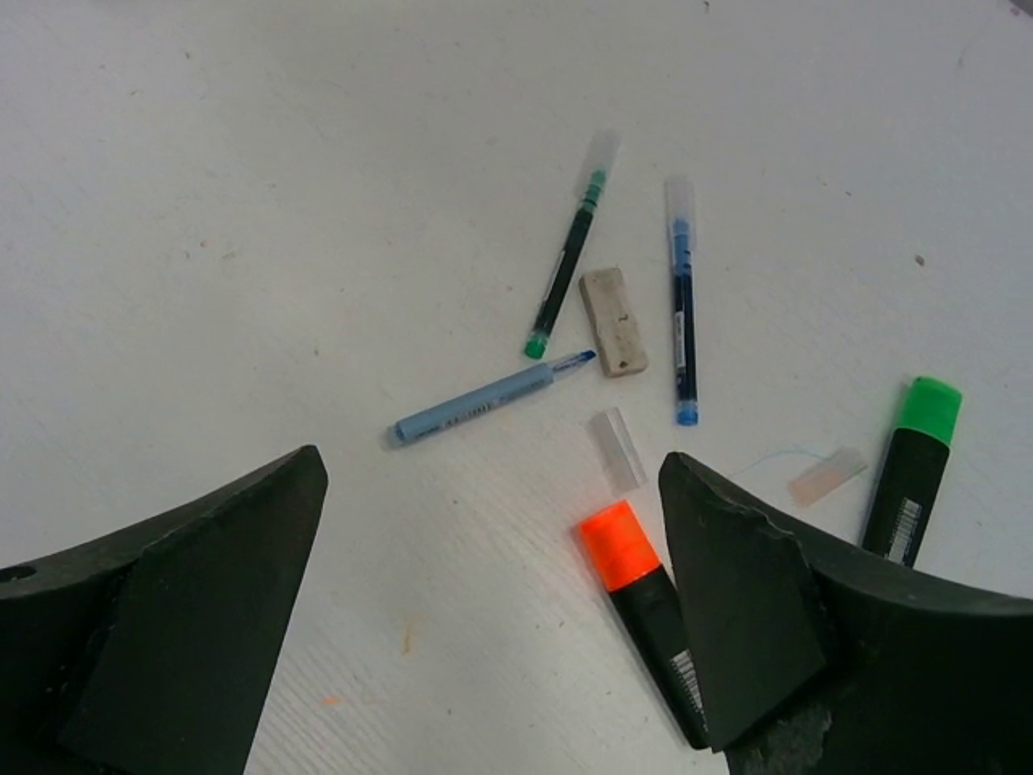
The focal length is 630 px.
### How much length does the eraser near (615, 326) have? Reply in plain English.
The maximum extent of the eraser near (615, 326) is roughly 55 mm.

### Could you tell me whether the eraser near (615, 326) would fit into a gap 10 mm wide? (Y/N)
N.

### Who is nearer to the camera, the green pen near (604, 146) or the orange highlighter near (639, 588)? Reply in plain English.
Of the green pen near (604, 146) and the orange highlighter near (639, 588), the one in front from the camera's view is the orange highlighter.

